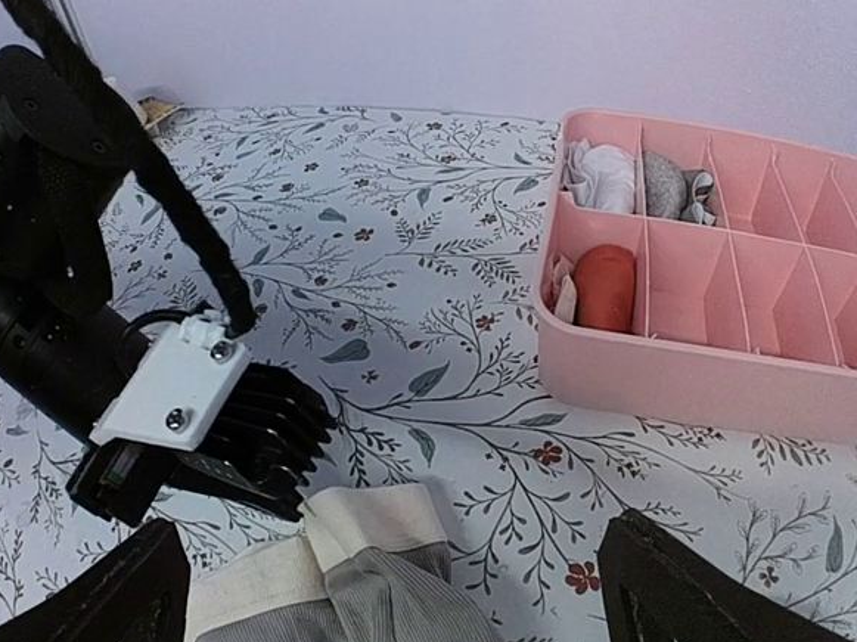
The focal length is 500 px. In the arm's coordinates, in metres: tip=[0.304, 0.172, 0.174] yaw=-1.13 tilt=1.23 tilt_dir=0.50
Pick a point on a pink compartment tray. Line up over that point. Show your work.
Pink compartment tray: pixel (744, 340)
Going straight down, the gripper lands at: (445, 625)
Offset right in the picture ≈ 0.177 m
Offset up in the picture ≈ 0.108 m
Picture right, in the arm's axes = (cos(yaw), sin(yaw)) = (cos(-1.13), sin(-1.13)) = (0.427, -0.904)
Picture up, in the arm's axes = (-sin(yaw), cos(yaw)) = (0.904, 0.427)
Move = offset right · picture right + offset up · picture up = 0.177 · (0.427, -0.904) + 0.108 · (0.904, 0.427) = (0.173, -0.114) m
New position = tip + move = (0.304, 0.172) + (0.173, -0.114) = (0.477, 0.058) m
Length of the move = √(0.173² + (-0.114)²) = 0.207 m
Lined up already (within 0.02 m)? 0.207 ≥ 0.02, so no
